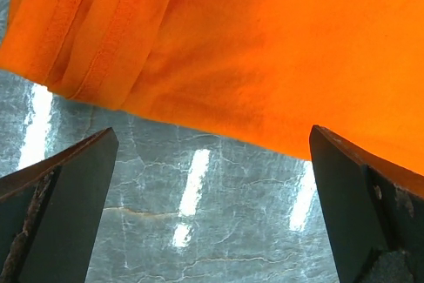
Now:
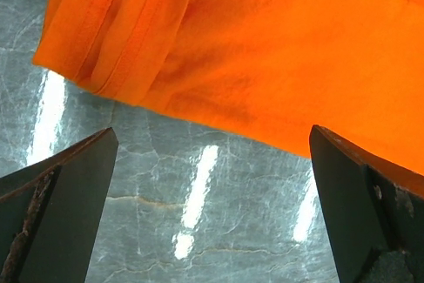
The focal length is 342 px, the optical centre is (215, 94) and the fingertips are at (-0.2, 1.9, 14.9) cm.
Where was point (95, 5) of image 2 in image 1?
out of view
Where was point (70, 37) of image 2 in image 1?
[37, 36]
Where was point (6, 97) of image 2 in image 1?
out of view
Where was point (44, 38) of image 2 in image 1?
[7, 38]
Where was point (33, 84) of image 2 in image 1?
out of view
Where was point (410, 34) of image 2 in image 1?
[417, 24]
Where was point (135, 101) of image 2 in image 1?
[115, 105]
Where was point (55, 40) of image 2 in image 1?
[19, 39]
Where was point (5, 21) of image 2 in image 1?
out of view
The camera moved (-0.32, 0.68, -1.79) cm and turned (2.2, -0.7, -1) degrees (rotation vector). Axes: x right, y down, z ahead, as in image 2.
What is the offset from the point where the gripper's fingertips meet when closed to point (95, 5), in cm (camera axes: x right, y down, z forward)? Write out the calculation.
Same point in image 1: out of view, so can't triangulate
Depth by eye ≈ 16.1 cm
Right of the camera = (x − centre x) × depth / focal length = (95 − 215) × 16.1 / 342 = -5.6 cm
Down from the camera = (y − centre y) × depth / focal length = (5 − 94) × 16.1 / 342 = -4.2 cm
From the fingertips = (right, down, depth) − fingertips = (-5.6, -4.2, 16.1) − (-0.2, 1.9, 14.9) = (-5.4, -6.1, 1.2) cm
Is that point where the fingertips would close? no
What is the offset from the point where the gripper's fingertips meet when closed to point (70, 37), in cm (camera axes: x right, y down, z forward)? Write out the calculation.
Same point in image 1: (37, 36)
Lens distortion: small
Corrected for the turn = (37, 36) rotated by (-2.2, 0.7, 1) degrees = (44, 47)
Disparity in x = 44 − 70 = -26 px
Pixels from centre = 44 − 215 = -171 px
Depth = (focal length × move right − pixels from centre × move ahead) / disparity = (342 × (-0.32) − (-171) × (-1.79)) / (-26) = (-109.44 − 306.09) / (-26) = -415.53 / (-26) = 16.0 cm
Right of the camera = (x − centre x) × depth / focal length = (70 − 215) × 16.0 / 342 = -6.8 cm
Down from the camera = (y − centre y) × depth / focal length = (37 − 94) × 16.0 / 342 = -2.7 cm
From the fingertips = (right, down, depth) − fingertips = (-6.8, -2.7, 16.0) − (-0.2, 1.9, 14.9) = (-6.6, -4.6, 1.1) cm
Is that point where the fingertips would close? no
